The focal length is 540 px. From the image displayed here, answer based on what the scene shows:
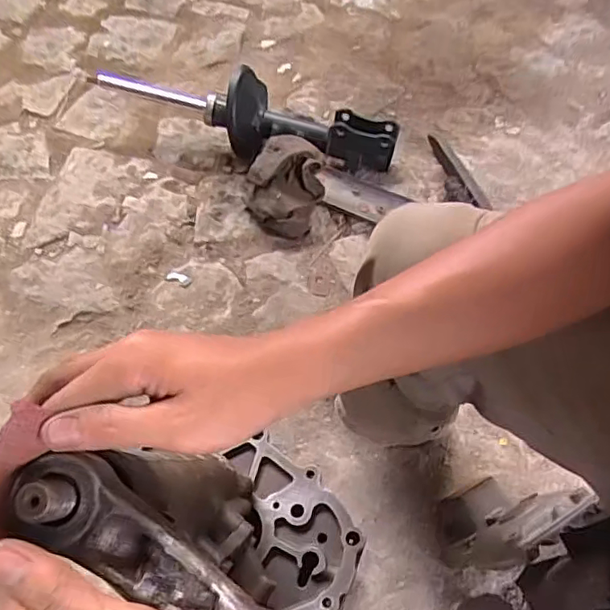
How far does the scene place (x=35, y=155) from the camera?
45.51 inches

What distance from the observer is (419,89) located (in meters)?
1.293

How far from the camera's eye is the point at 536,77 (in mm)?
1284

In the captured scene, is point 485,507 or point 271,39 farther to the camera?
point 271,39

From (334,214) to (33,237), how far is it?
22.26 inches

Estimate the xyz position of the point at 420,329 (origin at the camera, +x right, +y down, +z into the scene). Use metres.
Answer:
(0.062, 0.014, 0.293)

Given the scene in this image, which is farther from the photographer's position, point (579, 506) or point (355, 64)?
point (355, 64)

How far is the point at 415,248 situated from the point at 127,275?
0.725 metres

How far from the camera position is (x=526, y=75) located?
129.0 centimetres

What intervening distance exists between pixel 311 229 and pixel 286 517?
0.624m

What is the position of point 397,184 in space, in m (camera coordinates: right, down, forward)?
(0.180, -0.227, 1.085)

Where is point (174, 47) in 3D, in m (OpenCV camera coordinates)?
(-0.303, -0.590, 1.352)

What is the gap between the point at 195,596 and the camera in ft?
0.752

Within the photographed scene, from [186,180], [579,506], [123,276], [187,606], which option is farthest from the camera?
[186,180]

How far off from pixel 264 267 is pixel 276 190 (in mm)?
139

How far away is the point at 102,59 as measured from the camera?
133.7 cm

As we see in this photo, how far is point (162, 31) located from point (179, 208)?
0.554 m

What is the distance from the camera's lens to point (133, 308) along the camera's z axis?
946 mm

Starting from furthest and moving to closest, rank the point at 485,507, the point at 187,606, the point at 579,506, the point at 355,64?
the point at 355,64, the point at 485,507, the point at 579,506, the point at 187,606

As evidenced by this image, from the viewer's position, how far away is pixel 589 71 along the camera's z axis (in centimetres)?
128.9

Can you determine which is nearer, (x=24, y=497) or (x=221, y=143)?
(x=24, y=497)

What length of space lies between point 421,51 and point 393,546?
3.760 feet

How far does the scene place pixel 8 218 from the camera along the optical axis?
1082 mm
